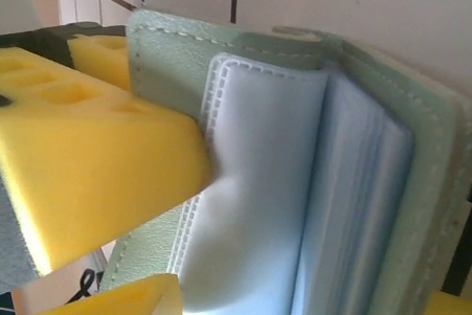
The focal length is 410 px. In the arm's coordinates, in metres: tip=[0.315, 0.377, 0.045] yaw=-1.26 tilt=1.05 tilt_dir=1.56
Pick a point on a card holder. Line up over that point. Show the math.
Card holder: pixel (172, 47)
Going straight down, the gripper lands at: (263, 293)
Gap right in the picture ≈ -0.006 m
Gap up in the picture ≈ 0.054 m
Picture right, in the arm's axes = (cos(yaw), sin(yaw)) = (cos(-1.26), sin(-1.26)) = (0.306, -0.952)
Picture up, in the arm's axes = (-sin(yaw), cos(yaw)) = (0.952, 0.306)
Move = gap right * picture right + gap up * picture up = -0.006 * (0.306, -0.952) + 0.054 * (0.952, 0.306) = (0.050, 0.022) m
Target = tip + move = (0.315, 0.377) + (0.050, 0.022) = (0.365, 0.399) m
Distance to move = sqrt(0.050^2 + 0.022^2) = 0.055 m
Already lined up (within 0.02 m)? 0.055 >= 0.02, so no
